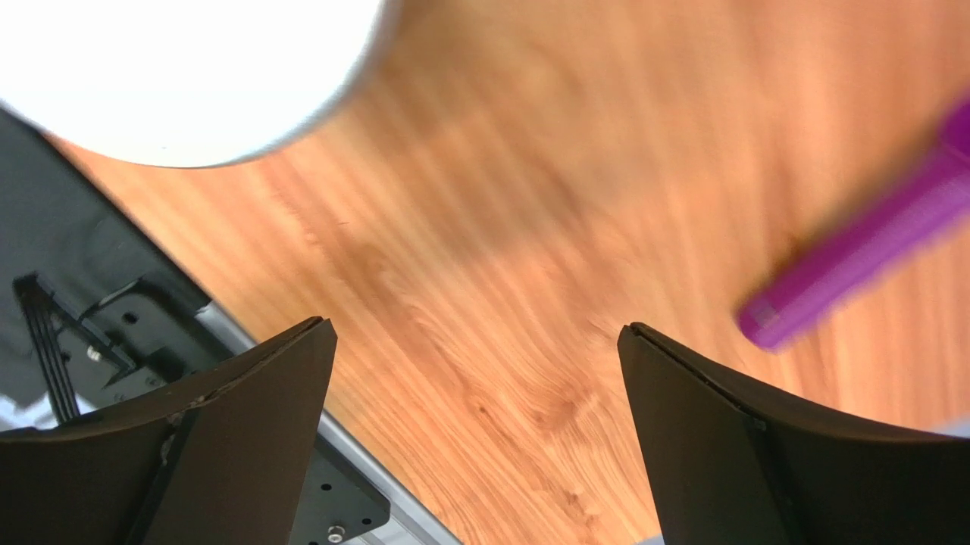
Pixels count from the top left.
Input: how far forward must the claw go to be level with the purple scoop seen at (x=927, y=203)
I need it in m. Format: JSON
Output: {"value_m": 0.070}
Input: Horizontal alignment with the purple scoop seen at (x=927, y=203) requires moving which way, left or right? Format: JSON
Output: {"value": "right"}
